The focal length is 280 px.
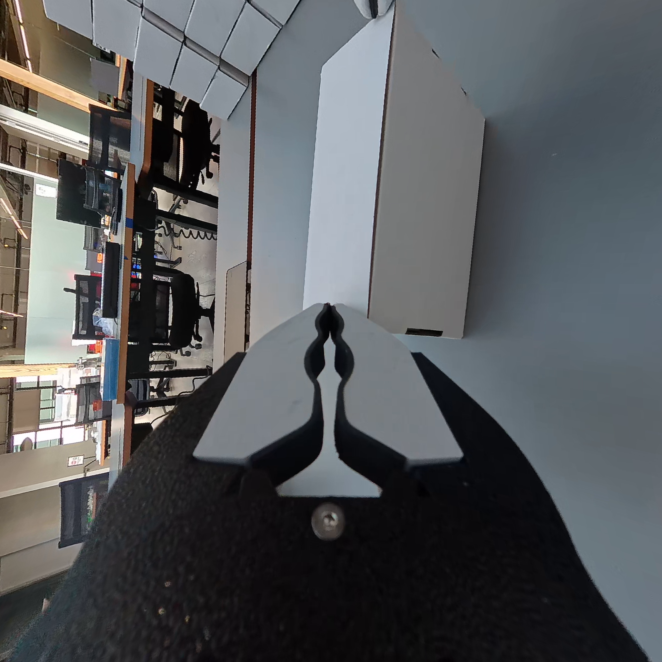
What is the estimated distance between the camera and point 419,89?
0.465 feet

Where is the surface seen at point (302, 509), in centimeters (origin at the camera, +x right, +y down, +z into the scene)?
(-0.5, 3.2, 5.0)

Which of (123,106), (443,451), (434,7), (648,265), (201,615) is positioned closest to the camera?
(201,615)

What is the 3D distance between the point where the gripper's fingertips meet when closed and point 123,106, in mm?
6809

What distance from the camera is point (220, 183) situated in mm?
605

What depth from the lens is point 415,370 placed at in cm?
8.7

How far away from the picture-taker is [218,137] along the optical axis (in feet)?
9.203

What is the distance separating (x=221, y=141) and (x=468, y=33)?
1.851ft

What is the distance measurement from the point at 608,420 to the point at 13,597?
28.369 feet

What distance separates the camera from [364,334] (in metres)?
0.103

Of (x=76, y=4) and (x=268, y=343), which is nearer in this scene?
(x=268, y=343)

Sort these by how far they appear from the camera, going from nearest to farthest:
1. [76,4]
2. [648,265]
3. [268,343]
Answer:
[268,343], [648,265], [76,4]

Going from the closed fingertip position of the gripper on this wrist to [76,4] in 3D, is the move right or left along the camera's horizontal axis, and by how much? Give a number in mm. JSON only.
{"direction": "left", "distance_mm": 360}

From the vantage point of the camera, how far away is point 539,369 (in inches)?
6.47

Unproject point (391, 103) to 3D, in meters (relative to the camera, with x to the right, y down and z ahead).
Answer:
(0.028, -0.106, 0.130)

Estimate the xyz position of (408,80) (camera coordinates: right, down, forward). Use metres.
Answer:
(0.038, -0.122, 0.135)

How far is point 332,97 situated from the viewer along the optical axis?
0.501 ft

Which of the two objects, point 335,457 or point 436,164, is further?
point 335,457

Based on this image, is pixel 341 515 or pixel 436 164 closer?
pixel 341 515

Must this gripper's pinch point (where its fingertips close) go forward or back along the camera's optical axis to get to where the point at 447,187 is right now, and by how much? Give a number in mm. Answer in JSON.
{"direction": "forward", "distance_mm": 23}

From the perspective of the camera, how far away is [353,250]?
137 millimetres

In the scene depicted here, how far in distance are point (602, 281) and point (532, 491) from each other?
14.6 centimetres

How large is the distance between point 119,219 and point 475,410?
206.3 centimetres

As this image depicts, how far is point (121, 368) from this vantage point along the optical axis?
53.76 inches

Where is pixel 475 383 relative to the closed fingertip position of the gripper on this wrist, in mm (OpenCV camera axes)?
(100, 47, 48)

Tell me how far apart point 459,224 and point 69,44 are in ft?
24.943

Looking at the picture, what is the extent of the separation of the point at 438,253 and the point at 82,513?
2.856 metres
